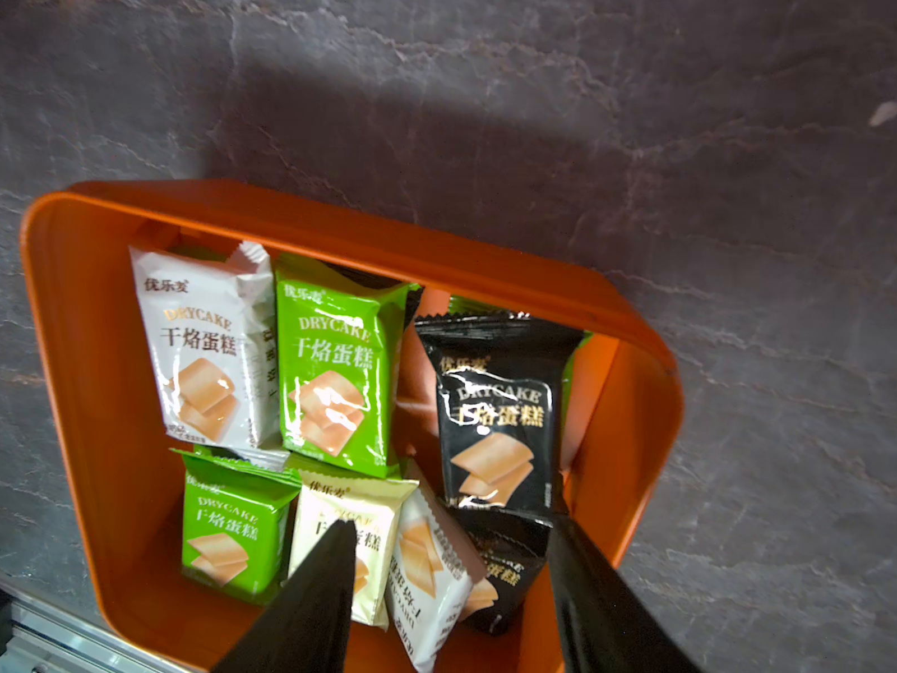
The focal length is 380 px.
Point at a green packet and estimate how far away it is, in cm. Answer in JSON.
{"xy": [340, 321], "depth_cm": 13.3}
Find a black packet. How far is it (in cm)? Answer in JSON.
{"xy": [497, 356], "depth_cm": 12.8}
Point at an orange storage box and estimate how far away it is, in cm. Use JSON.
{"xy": [124, 470], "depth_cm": 15.6}
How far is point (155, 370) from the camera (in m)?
0.15
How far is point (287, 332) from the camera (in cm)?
13.9
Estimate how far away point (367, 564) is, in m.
0.17
